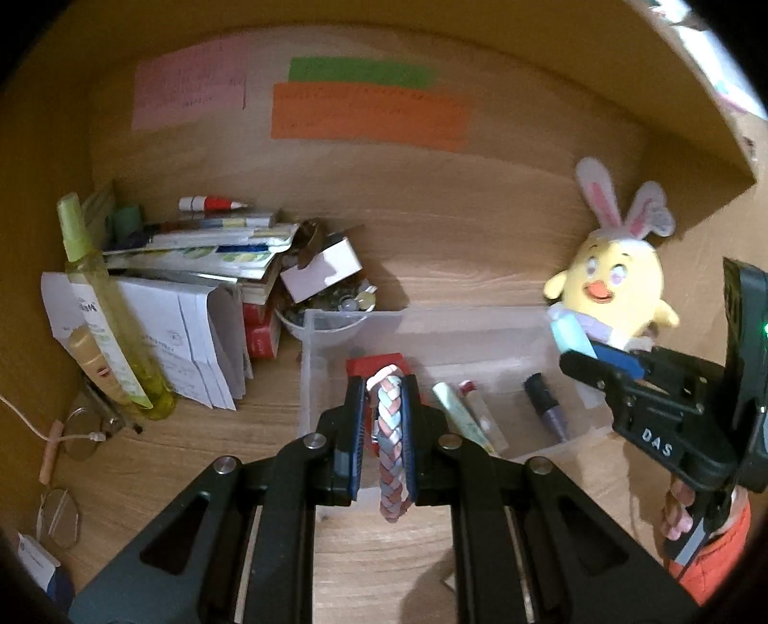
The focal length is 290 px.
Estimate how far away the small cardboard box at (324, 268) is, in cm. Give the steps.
True span ≈ 7.4 cm
Edge pixels: (287, 290), (354, 252)
Apparent span = √((354 − 287)² + (290 − 252)²) = 77 px
Distance = focal length × true span / apparent span = 290 × 7.4 / 77 = 27.9 cm
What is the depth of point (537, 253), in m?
0.382
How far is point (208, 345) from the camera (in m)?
0.189
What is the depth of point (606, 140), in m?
0.273
